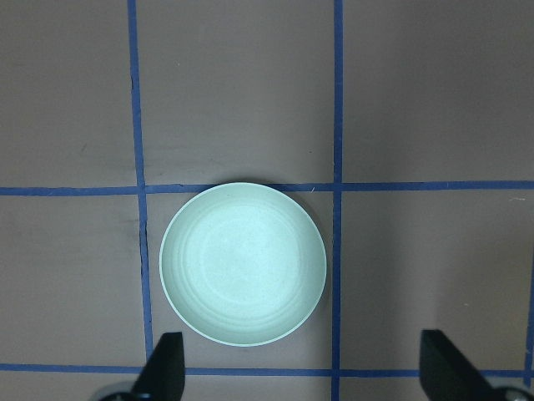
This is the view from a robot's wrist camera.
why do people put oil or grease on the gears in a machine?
it cuts down friction so the gears turn smoothly and wear out more slowly.
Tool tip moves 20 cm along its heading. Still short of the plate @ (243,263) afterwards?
Yes.
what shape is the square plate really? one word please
round
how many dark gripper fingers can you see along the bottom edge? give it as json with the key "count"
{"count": 2}
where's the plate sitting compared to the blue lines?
the plate is inside one of the boxes formed by the blue lines, slightly overlapping the line at its top.
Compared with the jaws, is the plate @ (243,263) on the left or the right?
left
